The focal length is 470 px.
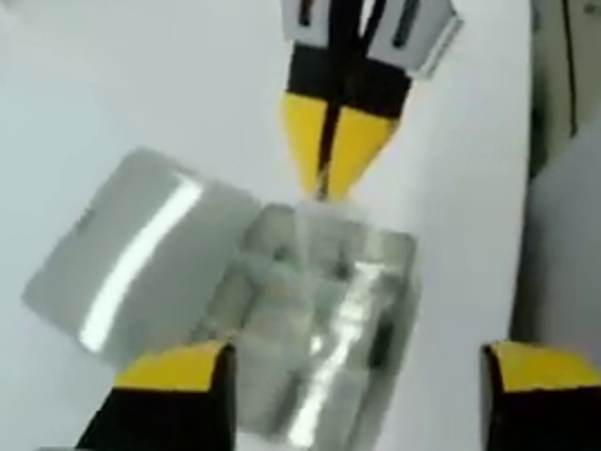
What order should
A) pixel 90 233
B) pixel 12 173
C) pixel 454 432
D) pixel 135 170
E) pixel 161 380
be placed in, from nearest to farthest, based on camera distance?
pixel 161 380 → pixel 454 432 → pixel 90 233 → pixel 135 170 → pixel 12 173

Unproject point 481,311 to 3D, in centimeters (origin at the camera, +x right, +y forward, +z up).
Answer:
(13.2, 33.3, -6.8)

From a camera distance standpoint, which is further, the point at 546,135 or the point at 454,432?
the point at 546,135

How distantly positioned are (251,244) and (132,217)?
9.4cm

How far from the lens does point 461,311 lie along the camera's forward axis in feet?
1.098

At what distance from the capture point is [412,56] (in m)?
0.173

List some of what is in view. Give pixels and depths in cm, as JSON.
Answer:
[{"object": "fixture box", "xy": [325, 322], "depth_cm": 30.1}]

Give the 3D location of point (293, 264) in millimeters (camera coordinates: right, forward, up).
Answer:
(-5, 328, -27)

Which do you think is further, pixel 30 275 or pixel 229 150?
pixel 229 150

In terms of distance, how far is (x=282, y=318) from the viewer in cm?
30.8

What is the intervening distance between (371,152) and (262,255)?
0.525 ft

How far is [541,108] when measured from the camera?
1.553m

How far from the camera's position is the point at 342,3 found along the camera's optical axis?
0.184 metres

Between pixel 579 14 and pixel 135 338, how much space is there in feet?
8.275

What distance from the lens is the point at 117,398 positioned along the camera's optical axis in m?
0.087

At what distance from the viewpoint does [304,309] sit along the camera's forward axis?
0.308 metres

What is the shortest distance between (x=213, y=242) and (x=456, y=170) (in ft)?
0.750

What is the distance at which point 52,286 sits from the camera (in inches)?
11.94
